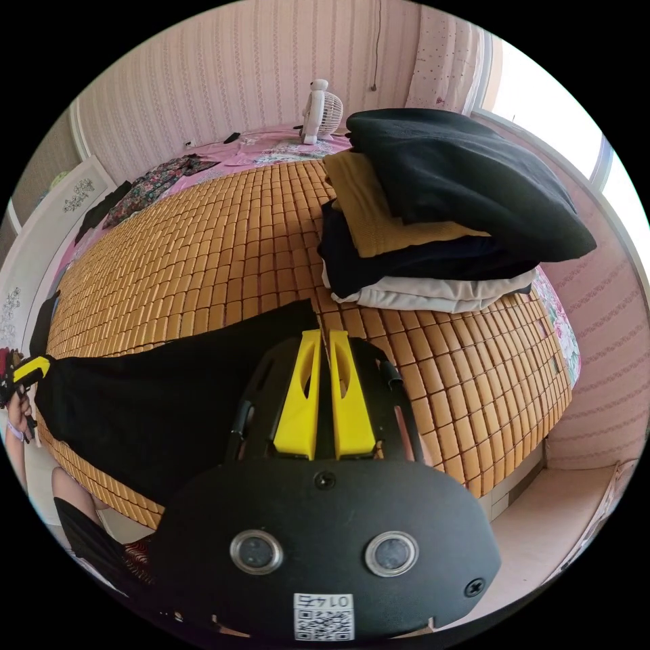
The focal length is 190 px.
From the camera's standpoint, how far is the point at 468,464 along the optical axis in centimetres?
14.6

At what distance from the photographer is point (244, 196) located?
35.2 cm

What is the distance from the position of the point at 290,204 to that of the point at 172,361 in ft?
1.119

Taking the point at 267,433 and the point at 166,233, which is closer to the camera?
the point at 267,433

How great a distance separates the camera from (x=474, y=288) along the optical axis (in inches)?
7.52

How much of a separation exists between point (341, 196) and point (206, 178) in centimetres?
65.4

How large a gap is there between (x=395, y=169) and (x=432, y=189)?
2.6 cm

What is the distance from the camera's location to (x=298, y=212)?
31.4 cm

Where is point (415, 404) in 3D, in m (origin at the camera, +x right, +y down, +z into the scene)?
(0.095, 0.077, 0.179)

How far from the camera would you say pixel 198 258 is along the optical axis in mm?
268

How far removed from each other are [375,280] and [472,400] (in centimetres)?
18.0

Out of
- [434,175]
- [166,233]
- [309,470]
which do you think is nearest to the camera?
[309,470]

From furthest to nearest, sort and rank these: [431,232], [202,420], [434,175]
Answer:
[202,420] > [431,232] > [434,175]

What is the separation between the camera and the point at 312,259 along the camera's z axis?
258 millimetres

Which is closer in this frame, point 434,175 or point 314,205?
point 434,175

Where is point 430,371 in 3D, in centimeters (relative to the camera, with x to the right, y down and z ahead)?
(11.8, 4.5, 19.2)

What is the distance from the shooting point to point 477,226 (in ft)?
0.281

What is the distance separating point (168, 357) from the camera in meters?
0.185

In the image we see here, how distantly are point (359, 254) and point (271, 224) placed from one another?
0.732ft

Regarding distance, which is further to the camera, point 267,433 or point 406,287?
point 406,287

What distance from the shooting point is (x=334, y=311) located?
223 millimetres

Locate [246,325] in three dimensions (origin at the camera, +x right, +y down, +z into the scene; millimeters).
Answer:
(-92, -7, 211)

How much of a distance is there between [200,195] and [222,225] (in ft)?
0.792
